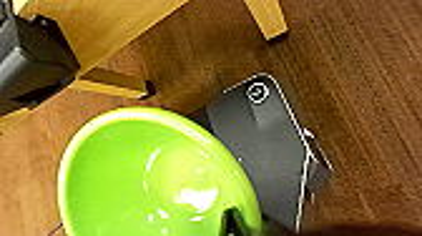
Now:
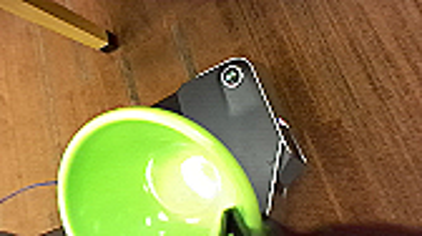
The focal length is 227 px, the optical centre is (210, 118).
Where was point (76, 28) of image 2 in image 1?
[120, 88]
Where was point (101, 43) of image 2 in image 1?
[140, 94]
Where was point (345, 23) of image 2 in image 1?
[398, 82]
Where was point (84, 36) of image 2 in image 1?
[126, 92]
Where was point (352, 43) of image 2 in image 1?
[408, 104]
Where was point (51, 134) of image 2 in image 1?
hidden
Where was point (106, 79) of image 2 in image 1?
hidden
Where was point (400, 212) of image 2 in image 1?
out of view
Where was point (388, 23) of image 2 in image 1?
out of view
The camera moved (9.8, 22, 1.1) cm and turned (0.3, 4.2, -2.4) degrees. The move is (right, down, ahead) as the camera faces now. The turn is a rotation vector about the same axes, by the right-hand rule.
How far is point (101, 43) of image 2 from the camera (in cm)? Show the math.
Same point in image 1: (140, 94)
Lens distortion: small
With the camera's turn undone = (140, 94) rotated by (-0.3, -4.2, 2.4) degrees = (122, 91)
Disparity in y = 91 - 43 = 48 px
Pixels from centre = 91 - 118 = -27 px
Depth = (focal length * move down - pixels from centre * move ahead) / disparity = (227 * 22 - (-27) * 1.1) / 48 = (4994 - (-29.7)) / 48 = 5023.7 / 48 = 104.7 cm
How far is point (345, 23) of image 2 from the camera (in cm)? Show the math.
Same point in image 1: (398, 82)
Lens distortion: small
With the camera's turn undone = (398, 82) rotated by (-0.3, -4.2, 2.4) degrees = (373, 92)
Disparity in y = 92 - 23 = 69 px
Pixels from centre = 92 - 118 = -26 px
Depth = (focal length * move down - pixels from centre * move ahead) / disparity = (227 * 22 - (-26) * 1.1) / 69 = (4994 - (-28.6)) / 69 = 5022.6 / 69 = 72.8 cm
